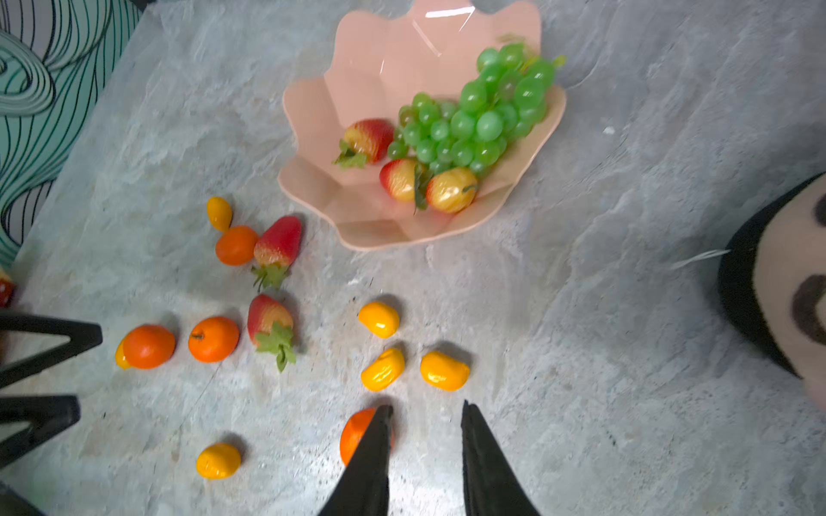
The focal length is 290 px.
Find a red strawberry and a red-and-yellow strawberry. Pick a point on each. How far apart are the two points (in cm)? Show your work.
Red strawberry: pixel (268, 319), depth ≈ 26.8 cm
Red-and-yellow strawberry: pixel (397, 176), depth ≈ 26.3 cm
Difference across the image ≈ 17.1 cm
Depth difference = 26.8 - 26.3 = 0.5 cm
Straight-line distance = √(difference across the image² + depth difference²) = √(17.1² + 0.5²) = 17.1 cm
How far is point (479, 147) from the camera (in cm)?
21.8
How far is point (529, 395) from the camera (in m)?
0.227
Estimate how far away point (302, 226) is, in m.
0.323
